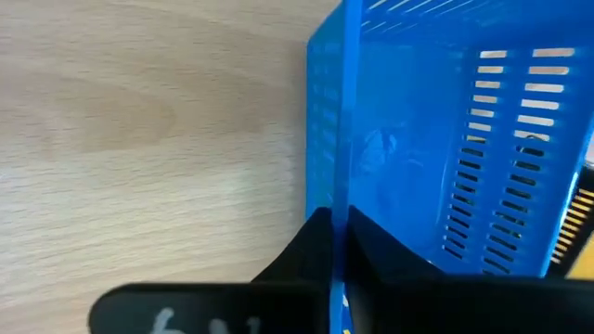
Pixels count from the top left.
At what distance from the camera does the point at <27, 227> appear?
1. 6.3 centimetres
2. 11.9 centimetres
2

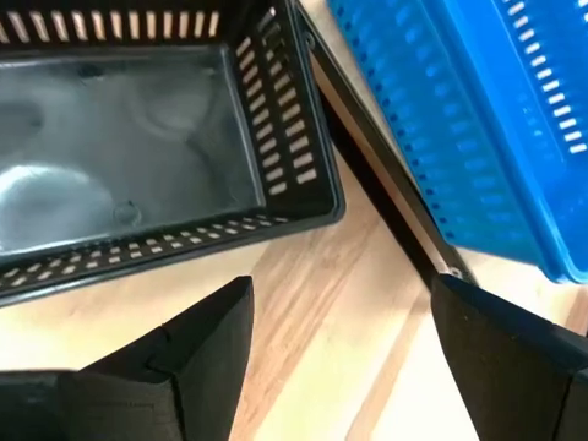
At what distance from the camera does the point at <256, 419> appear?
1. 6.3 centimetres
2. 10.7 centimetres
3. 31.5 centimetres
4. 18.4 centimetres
4

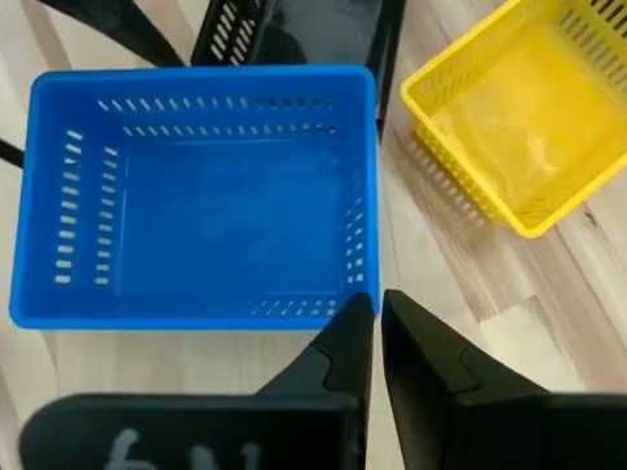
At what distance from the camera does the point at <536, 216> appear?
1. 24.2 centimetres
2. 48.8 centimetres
1

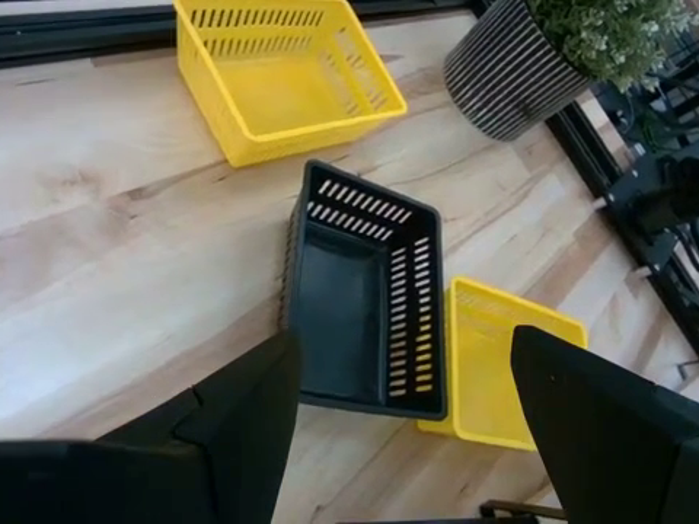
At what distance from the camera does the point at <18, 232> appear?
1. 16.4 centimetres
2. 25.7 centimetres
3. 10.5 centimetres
2

